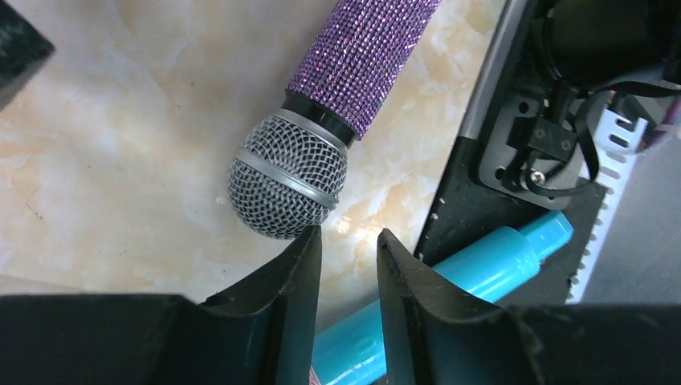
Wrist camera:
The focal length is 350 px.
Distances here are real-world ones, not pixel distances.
Query: how far away is the spot at pixel (154, 260) from the spot at pixel (560, 63)
A rough figure will do. Write numbers in words.
Result: twenty-four centimetres
Query: how far away is the spot at pixel (413, 184) from the spot at pixel (42, 292)
A rough figure will do. Write numbers in words.
Result: nineteen centimetres
Query: how far away is the spot at pixel (419, 225) from the spot at pixel (318, 237)
A rough figure will do. Write numbers in words.
Result: nine centimetres
Query: How far away does the spot at pixel (560, 63) sit from the point where this was shot? A rough figure will do. Write numbers in words.
Result: nineteen centimetres
Query: What's the range from the camera to the spot at pixel (363, 265)? A rough figure will do. Write numbers in words.
Result: twenty centimetres
